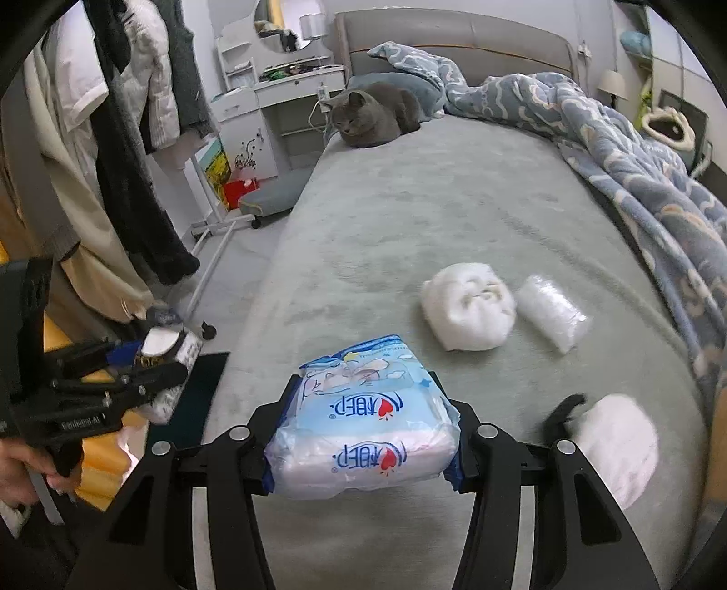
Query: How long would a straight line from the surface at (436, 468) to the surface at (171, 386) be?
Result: 17.3 centimeters
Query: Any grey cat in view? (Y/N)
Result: Y
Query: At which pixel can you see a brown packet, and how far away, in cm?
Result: Can't see any brown packet
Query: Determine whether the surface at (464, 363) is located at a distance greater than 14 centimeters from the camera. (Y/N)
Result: Y
